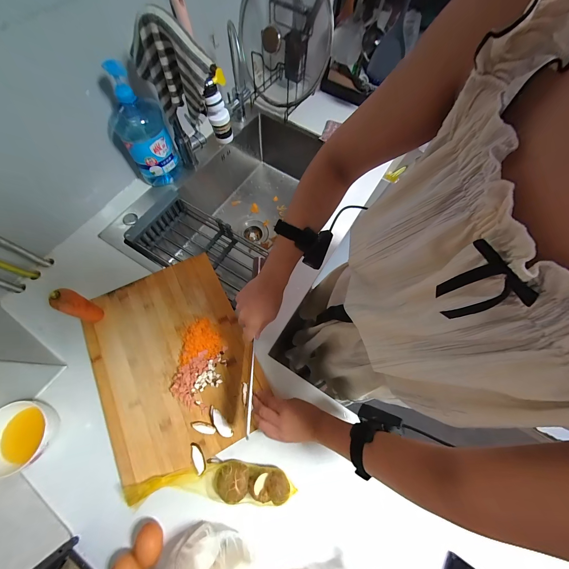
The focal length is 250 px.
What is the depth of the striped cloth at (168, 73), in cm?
47.8
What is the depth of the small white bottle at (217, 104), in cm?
49.8
